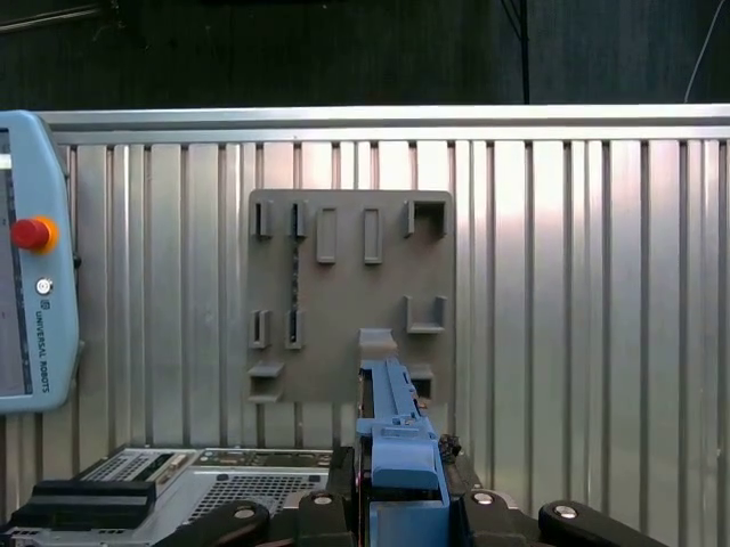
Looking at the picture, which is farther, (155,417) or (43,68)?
(43,68)

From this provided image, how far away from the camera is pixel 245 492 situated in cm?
37.0

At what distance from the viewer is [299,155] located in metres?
0.470

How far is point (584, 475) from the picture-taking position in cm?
46.5

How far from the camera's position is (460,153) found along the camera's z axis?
0.463 m

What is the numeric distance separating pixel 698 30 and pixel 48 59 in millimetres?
1877

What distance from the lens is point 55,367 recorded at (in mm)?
433

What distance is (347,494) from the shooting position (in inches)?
4.54

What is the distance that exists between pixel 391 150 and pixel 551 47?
108.5 cm

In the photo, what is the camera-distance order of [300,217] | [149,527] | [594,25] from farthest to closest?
[594,25] → [300,217] → [149,527]

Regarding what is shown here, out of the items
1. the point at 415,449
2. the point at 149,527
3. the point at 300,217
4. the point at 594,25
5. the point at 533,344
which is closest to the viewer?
the point at 415,449

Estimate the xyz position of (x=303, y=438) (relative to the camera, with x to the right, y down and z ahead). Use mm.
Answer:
(-64, 166, 468)

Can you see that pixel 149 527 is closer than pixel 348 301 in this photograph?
Yes

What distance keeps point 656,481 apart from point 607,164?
1.093 ft

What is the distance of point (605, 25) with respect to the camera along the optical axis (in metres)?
1.270

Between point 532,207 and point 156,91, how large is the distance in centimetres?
123.2

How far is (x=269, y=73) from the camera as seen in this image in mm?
1288

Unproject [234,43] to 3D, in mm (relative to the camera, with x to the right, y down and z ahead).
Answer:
(-377, -678, 1291)

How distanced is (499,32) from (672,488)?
122.4cm

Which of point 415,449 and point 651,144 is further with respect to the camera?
point 651,144

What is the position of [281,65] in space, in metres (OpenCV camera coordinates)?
(-0.241, -0.612, 1.287)

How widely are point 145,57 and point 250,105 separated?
340 millimetres

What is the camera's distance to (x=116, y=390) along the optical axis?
471 millimetres
